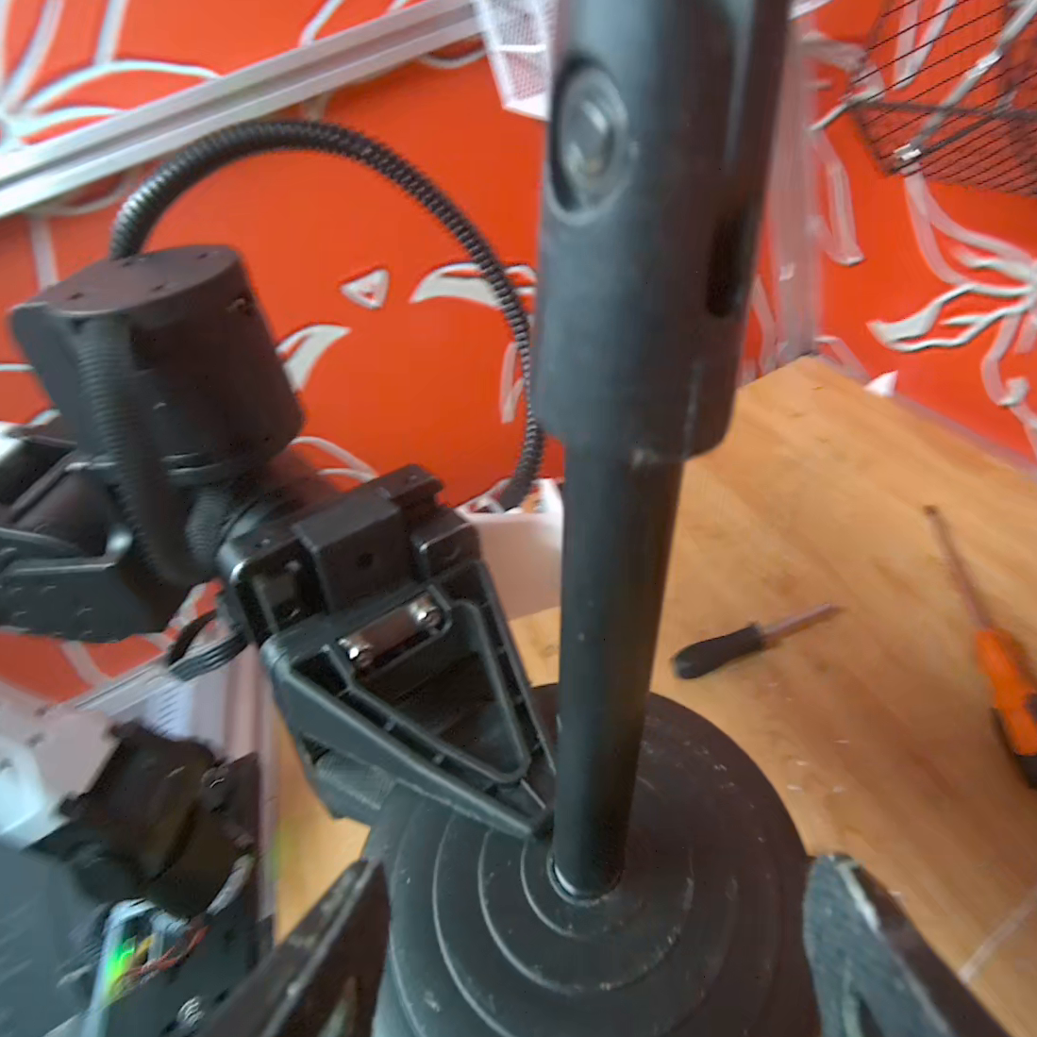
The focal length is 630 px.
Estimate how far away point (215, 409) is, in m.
0.211
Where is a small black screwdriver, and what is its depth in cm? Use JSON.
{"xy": [725, 649], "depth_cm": 51.2}
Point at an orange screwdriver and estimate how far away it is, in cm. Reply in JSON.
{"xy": [1027, 720], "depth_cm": 39.2}
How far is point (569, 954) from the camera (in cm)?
13.5
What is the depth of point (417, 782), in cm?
16.2
